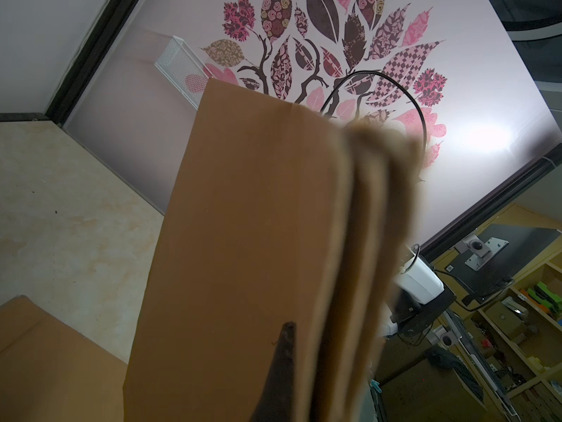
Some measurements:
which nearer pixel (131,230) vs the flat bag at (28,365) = flat bag at (28,365)
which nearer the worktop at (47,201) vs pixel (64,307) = pixel (64,307)
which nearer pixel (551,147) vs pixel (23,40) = pixel (23,40)
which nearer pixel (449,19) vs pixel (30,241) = pixel (30,241)
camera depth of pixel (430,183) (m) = 0.66
